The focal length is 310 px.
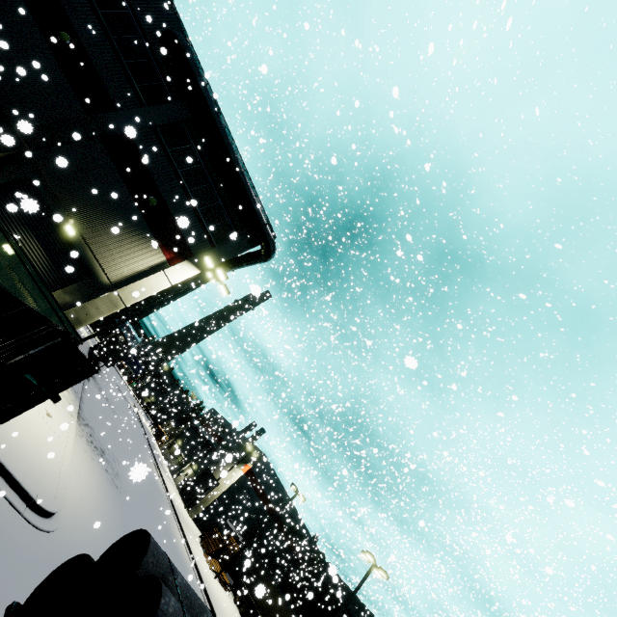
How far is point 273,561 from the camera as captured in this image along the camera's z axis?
43000 millimetres

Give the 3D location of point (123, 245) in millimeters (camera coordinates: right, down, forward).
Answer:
(-9678, -3310, 16172)

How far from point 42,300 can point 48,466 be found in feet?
33.8

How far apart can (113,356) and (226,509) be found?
2458cm

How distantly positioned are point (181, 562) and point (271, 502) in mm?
23948

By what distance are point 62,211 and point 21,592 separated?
14.6 m

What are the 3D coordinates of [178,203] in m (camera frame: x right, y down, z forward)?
(-7.43, -5.99, 17.67)

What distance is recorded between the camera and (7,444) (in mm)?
8969

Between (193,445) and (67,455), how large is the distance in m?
43.3

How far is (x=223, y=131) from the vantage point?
17.7 m

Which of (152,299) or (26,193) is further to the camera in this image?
(152,299)

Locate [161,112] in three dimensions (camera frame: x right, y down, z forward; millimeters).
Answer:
(-8064, -10761, 16922)

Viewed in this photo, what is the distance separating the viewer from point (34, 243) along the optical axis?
568 inches

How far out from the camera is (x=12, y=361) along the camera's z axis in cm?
396

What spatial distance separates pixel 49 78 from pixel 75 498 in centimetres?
1849

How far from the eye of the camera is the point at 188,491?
42094 mm

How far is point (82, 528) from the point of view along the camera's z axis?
427 inches

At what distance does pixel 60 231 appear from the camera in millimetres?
14992

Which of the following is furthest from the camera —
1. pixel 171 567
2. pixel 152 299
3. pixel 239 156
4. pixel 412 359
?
pixel 152 299

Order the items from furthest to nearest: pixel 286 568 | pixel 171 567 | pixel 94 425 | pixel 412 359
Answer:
pixel 286 568 → pixel 94 425 → pixel 171 567 → pixel 412 359

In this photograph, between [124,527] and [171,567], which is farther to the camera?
[124,527]

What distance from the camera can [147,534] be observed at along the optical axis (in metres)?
4.17
